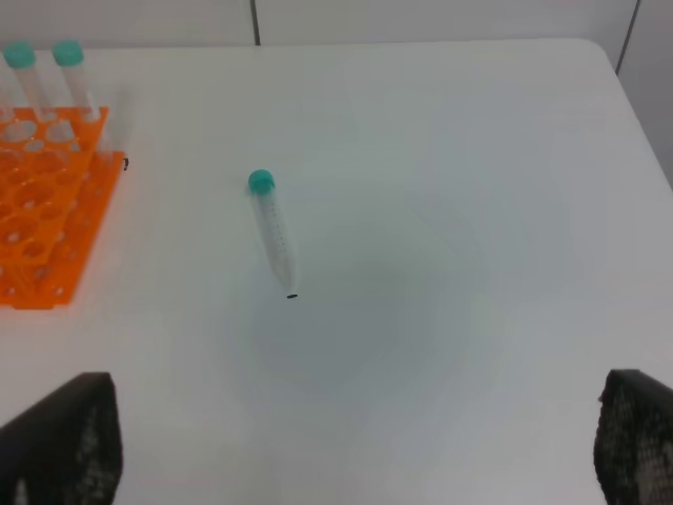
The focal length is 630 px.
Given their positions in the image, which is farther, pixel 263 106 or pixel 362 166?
pixel 263 106

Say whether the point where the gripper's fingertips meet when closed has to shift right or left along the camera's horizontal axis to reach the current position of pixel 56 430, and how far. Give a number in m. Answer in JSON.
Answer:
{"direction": "left", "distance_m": 0.045}

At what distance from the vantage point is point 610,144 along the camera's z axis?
1.873ft

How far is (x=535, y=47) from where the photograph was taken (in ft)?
2.240

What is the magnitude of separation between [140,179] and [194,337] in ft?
0.616

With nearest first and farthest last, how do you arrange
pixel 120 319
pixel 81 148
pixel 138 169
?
pixel 120 319 → pixel 81 148 → pixel 138 169

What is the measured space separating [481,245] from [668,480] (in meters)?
0.406

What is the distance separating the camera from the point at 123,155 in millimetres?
578

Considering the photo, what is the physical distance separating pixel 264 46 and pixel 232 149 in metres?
0.181

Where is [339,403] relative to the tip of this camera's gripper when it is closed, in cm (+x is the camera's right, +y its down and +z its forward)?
(-0.1, 6.4, 29.1)

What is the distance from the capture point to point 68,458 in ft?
0.322

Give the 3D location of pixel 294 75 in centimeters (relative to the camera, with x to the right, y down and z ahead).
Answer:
(-4.1, -19.1, 67.1)

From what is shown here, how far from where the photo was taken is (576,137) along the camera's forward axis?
580 millimetres

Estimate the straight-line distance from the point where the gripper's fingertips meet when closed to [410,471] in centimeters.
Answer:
28.0

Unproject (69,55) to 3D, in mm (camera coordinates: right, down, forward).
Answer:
(-206, -157, 500)

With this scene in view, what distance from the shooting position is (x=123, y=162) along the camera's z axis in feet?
1.891

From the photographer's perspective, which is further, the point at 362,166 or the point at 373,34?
the point at 373,34

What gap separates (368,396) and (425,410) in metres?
0.037

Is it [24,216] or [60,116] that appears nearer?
[24,216]

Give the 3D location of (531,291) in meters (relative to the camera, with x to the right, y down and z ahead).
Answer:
(0.144, 0.026, 0.464)

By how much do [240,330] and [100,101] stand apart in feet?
1.111

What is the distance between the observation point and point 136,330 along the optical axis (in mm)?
456

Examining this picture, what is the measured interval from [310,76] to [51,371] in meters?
0.392

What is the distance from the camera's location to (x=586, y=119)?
59.7 cm

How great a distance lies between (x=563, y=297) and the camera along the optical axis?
0.460 m

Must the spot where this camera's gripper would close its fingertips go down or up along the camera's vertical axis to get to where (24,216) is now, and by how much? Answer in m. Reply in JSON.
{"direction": "up", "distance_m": 0.059}

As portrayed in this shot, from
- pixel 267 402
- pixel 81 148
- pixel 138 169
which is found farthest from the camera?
pixel 138 169
